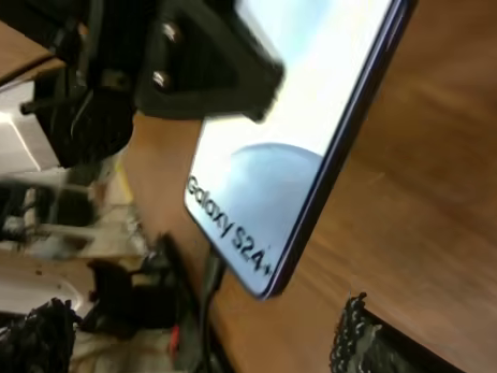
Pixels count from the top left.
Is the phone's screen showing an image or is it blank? Showing an image
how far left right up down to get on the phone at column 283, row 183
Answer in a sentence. To center the phone at column 283, row 183 on the tool axis, the gripper moves 0.9 in to the right and 1.0 in up.
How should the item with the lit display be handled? Gently, without pressing on the screen
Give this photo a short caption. A black gripper beside a Samsung-style display phone
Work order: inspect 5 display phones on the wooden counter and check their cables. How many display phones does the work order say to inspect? The work order says to inspect 5 display phones.
